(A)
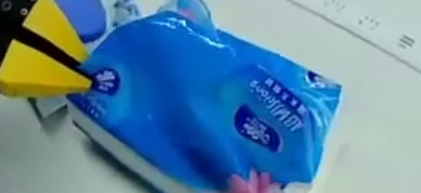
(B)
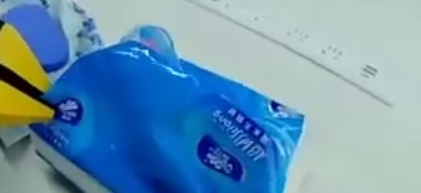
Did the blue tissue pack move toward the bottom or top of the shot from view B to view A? Top.
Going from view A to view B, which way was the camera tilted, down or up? Up.
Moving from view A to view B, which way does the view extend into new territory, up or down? Up.
